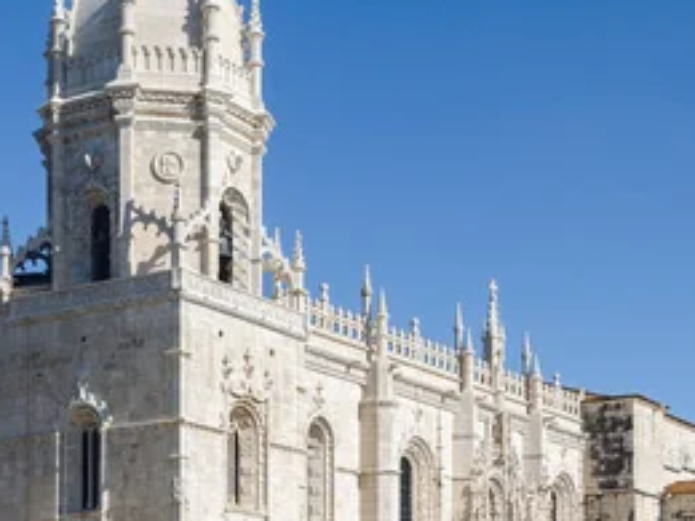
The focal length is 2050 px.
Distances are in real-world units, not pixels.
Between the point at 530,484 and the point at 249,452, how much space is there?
19768 millimetres

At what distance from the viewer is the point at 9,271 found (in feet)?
198

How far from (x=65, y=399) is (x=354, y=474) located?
39.6ft

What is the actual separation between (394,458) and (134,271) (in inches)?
498

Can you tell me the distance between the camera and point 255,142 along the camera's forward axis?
6343 centimetres

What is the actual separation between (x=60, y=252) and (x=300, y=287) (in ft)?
25.7

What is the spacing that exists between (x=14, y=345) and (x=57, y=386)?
215 centimetres

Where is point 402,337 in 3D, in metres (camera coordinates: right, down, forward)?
(1.88, 2.67, 70.73)

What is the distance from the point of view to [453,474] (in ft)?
238

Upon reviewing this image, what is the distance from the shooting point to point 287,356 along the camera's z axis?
6192cm

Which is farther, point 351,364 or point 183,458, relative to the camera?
point 351,364

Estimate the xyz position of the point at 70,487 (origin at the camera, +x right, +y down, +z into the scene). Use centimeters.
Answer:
(-784, 644, 5762)

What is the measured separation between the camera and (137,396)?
56812 mm

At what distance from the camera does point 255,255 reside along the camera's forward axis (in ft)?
205

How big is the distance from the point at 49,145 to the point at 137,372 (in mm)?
8851

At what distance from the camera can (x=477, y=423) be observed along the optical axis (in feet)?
242

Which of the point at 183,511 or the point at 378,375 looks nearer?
the point at 183,511

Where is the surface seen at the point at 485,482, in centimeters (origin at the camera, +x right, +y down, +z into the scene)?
(487, 785, 7270)

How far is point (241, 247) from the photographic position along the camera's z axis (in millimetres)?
61820

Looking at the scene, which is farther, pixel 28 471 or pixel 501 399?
pixel 501 399

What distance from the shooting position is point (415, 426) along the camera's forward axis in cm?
7063
